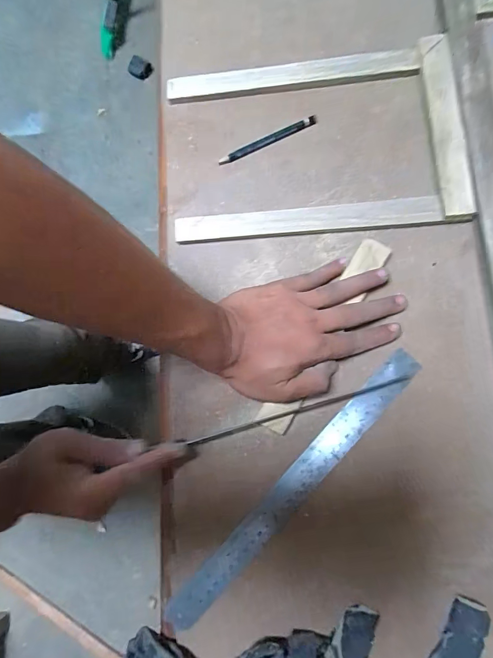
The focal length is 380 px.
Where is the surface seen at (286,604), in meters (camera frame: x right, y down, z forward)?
(0.035, 0.246, 0.340)

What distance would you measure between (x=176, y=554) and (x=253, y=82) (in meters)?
0.486

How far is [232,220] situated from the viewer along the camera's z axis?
15.48 inches

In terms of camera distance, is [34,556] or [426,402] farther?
[34,556]

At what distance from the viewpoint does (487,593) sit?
324 mm

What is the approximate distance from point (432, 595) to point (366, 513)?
0.083 metres

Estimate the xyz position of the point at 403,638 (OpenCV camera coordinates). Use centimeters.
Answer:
(13.4, 26.4, 32.5)

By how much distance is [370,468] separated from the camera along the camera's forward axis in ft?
1.147

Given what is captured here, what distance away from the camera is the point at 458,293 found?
366 mm

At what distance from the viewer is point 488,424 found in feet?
1.102

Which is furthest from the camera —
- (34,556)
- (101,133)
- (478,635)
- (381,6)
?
(101,133)

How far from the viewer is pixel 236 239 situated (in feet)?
1.287

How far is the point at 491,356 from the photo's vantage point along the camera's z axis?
0.347 meters

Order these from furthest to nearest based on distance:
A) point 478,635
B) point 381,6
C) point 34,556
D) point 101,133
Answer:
point 101,133 → point 34,556 → point 381,6 → point 478,635

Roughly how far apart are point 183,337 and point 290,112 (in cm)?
29.4

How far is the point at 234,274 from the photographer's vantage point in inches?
15.32

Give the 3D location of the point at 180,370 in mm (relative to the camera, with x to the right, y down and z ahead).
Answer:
(-66, 42, 381)

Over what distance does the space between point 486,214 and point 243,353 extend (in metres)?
0.269

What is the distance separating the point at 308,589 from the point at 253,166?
415 millimetres

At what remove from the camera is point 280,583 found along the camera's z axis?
0.345 m

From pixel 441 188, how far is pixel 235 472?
34.1 centimetres

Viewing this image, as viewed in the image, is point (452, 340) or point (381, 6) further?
point (381, 6)

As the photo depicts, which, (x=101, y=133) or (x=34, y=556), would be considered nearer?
(x=34, y=556)
